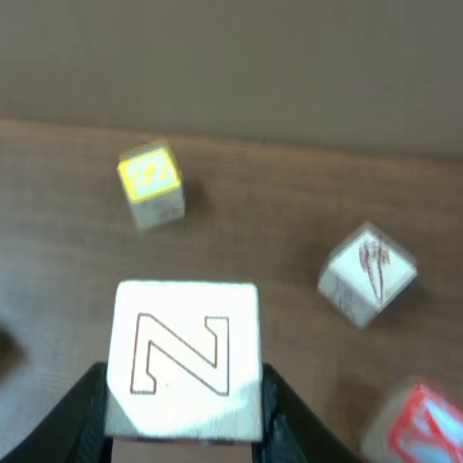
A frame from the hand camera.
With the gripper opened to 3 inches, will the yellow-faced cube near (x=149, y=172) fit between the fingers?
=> yes
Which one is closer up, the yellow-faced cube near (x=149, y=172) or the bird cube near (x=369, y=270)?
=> the bird cube
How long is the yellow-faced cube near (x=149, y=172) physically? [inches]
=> 1.8 inches
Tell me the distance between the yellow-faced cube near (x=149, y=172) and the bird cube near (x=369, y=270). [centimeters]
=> 12.4 centimeters
